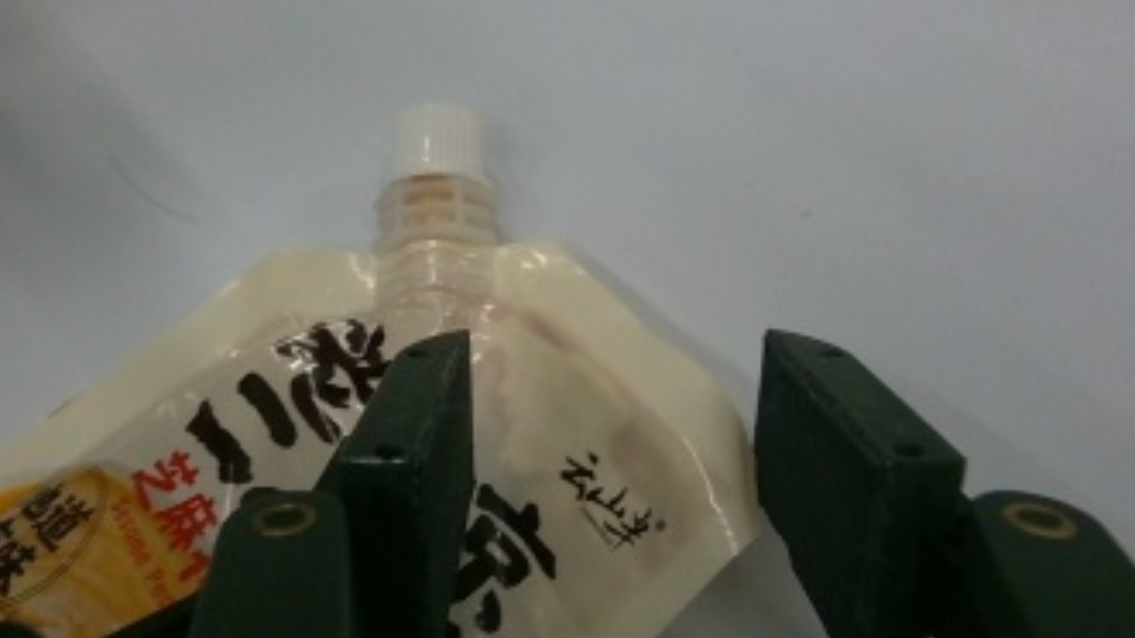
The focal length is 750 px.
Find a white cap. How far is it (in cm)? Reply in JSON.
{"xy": [437, 138], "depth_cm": 13.8}
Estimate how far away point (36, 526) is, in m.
0.106
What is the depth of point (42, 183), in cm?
15.7
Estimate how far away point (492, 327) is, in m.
0.103
